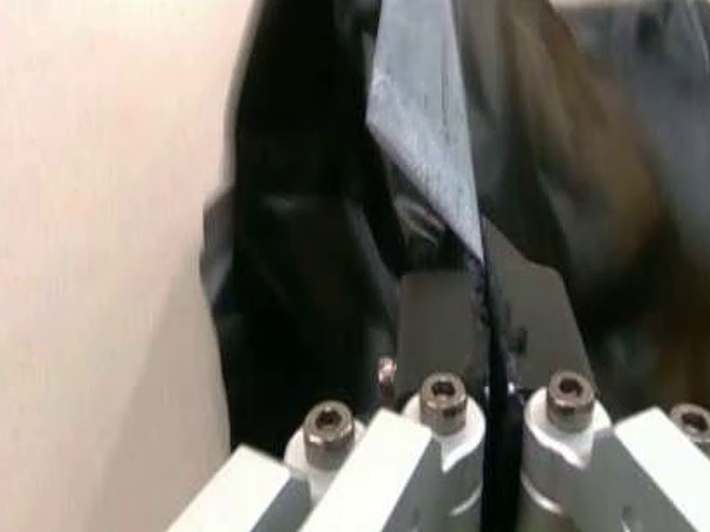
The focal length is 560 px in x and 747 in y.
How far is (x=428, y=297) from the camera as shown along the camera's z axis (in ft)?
0.40

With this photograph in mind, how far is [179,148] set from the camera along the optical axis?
1.107 feet

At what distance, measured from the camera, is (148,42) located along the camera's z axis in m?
0.33

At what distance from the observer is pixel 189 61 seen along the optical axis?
33.9 cm

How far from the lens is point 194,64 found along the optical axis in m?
0.34

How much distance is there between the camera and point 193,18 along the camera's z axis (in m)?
0.34

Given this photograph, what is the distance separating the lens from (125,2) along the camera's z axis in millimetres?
324

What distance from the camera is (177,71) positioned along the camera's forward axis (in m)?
0.34
